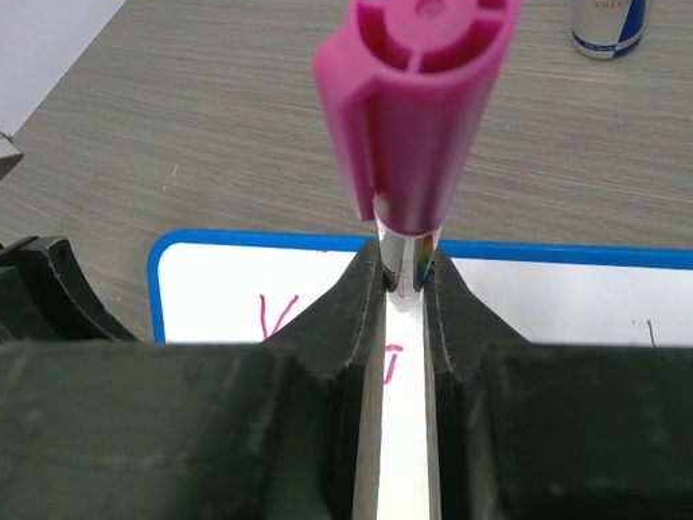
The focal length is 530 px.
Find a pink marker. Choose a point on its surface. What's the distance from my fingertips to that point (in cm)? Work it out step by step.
Where the fingertips would meet: pixel (405, 260), depth ≈ 14.9 cm
Pink marker: pixel (405, 74), depth ≈ 4.6 cm
Ahead = object depth - fingertip depth = 4.6 - 14.9 = -10.3 cm
Right of the fingertips ≈ 0.2 cm
Down from the fingertips ≈ -2.8 cm
Distance = √(ahead² + right² + down²) = √((-10.3)² + 0.2² + (-2.8)²) = 10.7 cm
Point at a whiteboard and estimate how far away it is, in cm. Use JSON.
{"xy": [222, 287], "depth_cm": 23.1}
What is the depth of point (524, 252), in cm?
18.8
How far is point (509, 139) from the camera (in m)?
0.391
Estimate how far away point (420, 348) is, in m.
0.208
